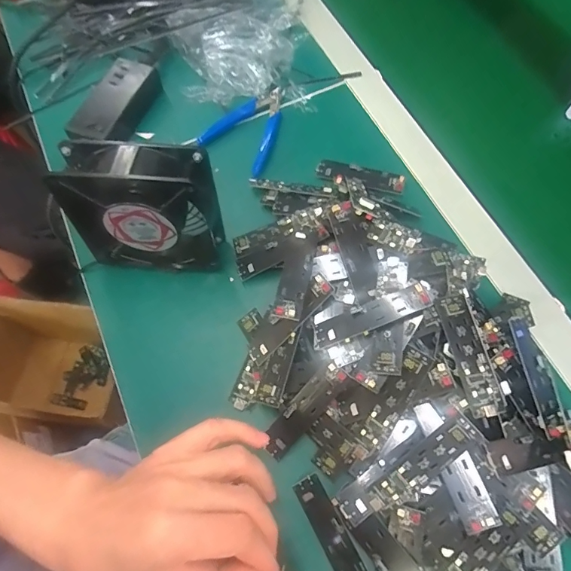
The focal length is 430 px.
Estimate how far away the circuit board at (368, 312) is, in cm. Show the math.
Edge pixels: (314, 340), (433, 291)
Actual span parallel to the image plane ≈ 9.9 cm
Span in the image = √((433 - 314)² + (340 - 291)²) = 129 px
Distance = focal length × actual span / span in the image = 430 × 9.9 / 129 = 33.0 cm
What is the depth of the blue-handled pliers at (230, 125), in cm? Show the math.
Edge pixels: (196, 143), (280, 89)
Actual span parallel to the image plane ≈ 11.1 cm
Span in the image = √((280 - 196)² + (143 - 89)²) = 100 px
Distance = focal length × actual span / span in the image = 430 × 11.1 / 100 = 47.7 cm
